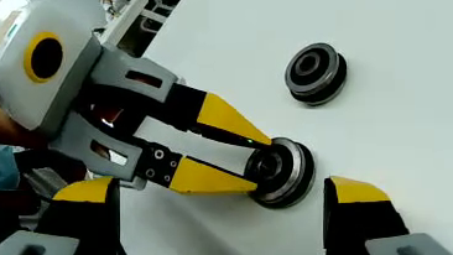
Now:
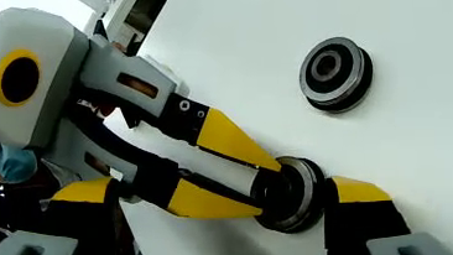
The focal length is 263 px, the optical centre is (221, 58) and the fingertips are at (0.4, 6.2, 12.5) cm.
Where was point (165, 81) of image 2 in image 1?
[168, 74]
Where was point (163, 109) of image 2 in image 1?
[167, 96]
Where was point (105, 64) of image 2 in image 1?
[115, 64]
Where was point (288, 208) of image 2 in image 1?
[279, 180]
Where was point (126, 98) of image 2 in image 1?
[134, 90]
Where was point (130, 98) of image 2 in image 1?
[138, 89]
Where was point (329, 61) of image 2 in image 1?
[310, 60]
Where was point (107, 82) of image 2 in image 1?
[116, 78]
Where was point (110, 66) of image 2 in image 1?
[120, 65]
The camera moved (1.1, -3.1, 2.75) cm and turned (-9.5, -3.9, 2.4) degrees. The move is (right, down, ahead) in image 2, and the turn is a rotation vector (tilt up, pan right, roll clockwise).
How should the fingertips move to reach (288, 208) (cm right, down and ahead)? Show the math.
In image 1: (279, 180)
Lens distortion: too large to triangulate
Depth ≈ 11.1 cm
Right of the camera ≈ 3.3 cm
Down from the camera ≈ 7.3 cm
From the fingertips = (right, down, depth) - fingertips = (3.3, 7.3, 11.1) - (0.4, 6.2, 12.5) = (2.9, 1.1, -1.4) cm
Between the fingers? maybe
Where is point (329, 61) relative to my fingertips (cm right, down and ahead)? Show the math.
In image 1: (310, 60)
Lens distortion: small
Without the rotation = (310, 60) rotated by (9.5, 3.9, -2.4) degrees = (331, 11)
Shift in y = 11 - 61 = -50 px
Pixels from centre = 11 - 58 = -47 px
Depth = (focal length * move down - pixels from centre * move ahead) / shift = (263 * (-3.1) - (-47) * 2.75) / (-50) = (-815.3 - (-129.25)) / (-50) = -686.05 / (-50) = 13.7 cm
Right of the camera ≈ 6.0 cm
Down from the camera ≈ 0.2 cm
From the fingertips = (right, down, depth) - fingertips = (6.0, 0.2, 13.7) - (0.4, 6.2, 12.5) = (5.6, -6.0, 1.2) cm
Between the fingers? no
